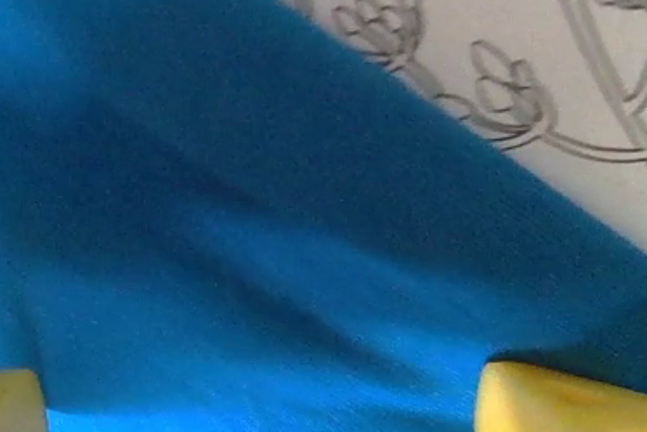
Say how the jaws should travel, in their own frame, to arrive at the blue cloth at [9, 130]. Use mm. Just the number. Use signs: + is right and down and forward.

[-33, -36, +11]

